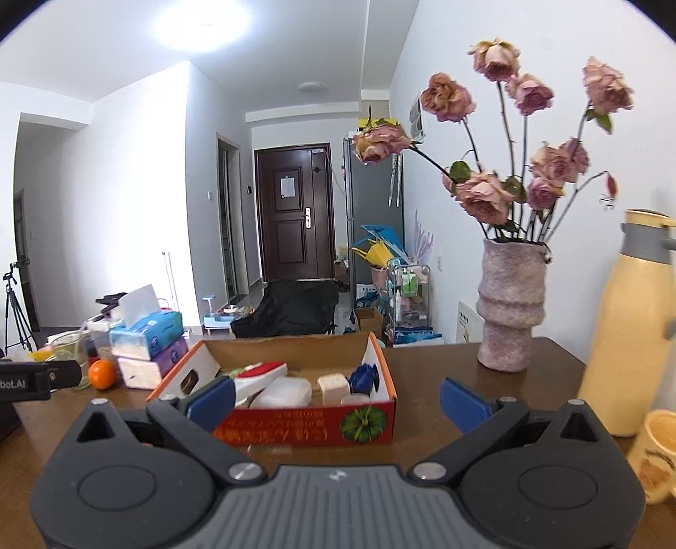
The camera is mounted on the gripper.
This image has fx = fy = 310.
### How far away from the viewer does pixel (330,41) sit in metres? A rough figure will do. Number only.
2.1

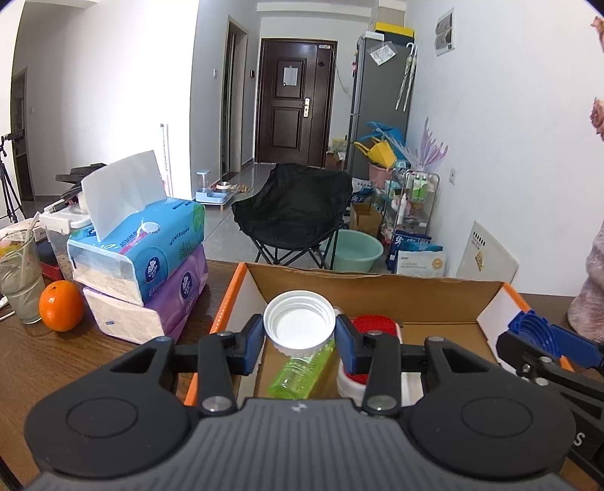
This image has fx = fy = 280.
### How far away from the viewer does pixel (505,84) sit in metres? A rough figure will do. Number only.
0.9

